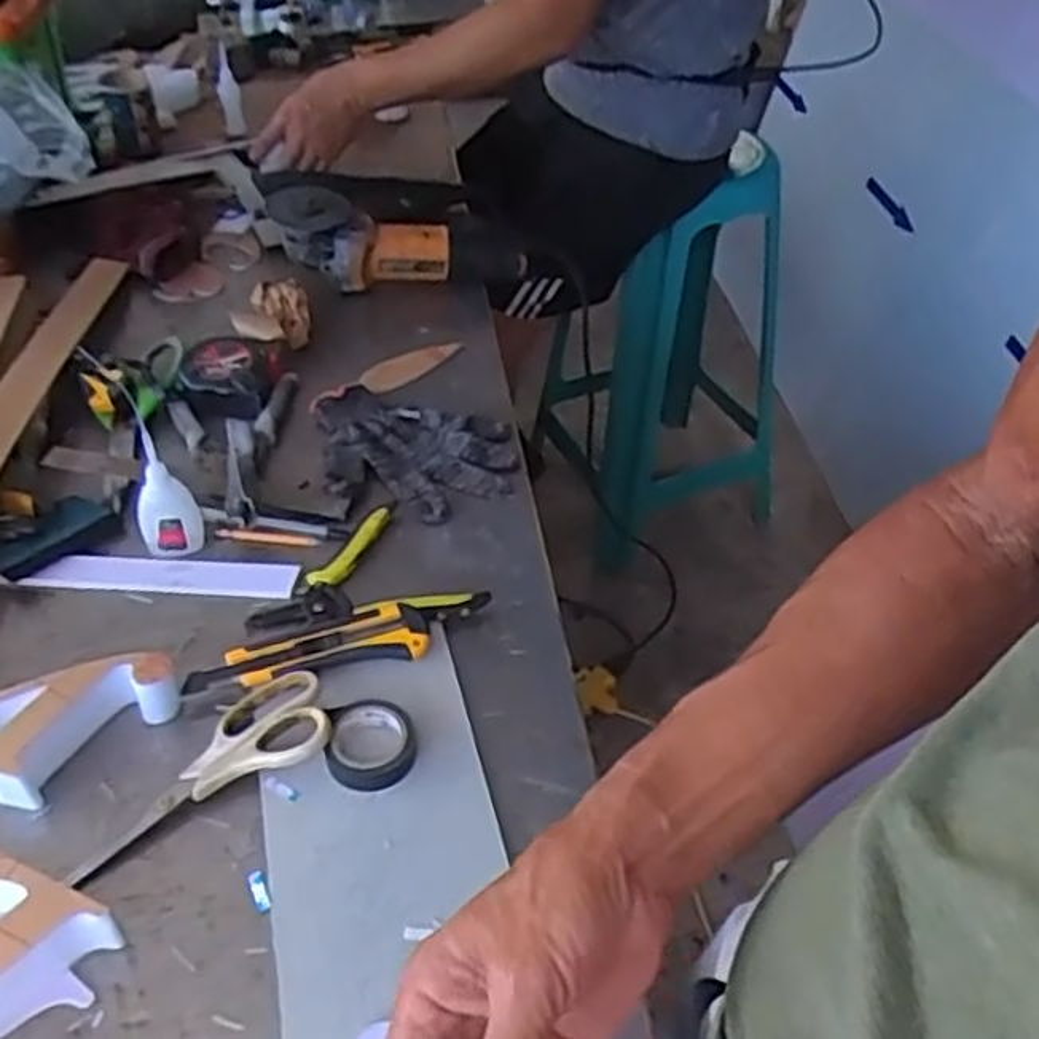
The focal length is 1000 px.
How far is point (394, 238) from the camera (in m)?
1.055
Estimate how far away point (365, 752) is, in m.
0.634
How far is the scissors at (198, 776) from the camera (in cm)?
63.4
